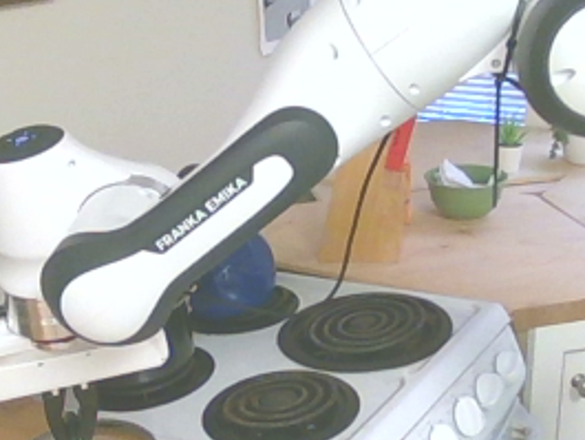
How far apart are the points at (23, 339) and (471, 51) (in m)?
0.465
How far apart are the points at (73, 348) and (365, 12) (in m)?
0.419
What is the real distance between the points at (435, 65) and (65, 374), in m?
0.455
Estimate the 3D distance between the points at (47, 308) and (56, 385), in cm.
11.1
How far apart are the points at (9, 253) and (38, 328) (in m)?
0.077
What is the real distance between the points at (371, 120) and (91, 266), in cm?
22.8
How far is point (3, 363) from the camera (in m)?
0.811
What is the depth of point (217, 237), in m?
0.634
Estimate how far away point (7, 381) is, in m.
0.820
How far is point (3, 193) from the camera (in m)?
0.702
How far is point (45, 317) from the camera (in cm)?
76.6
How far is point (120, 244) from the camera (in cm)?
63.6
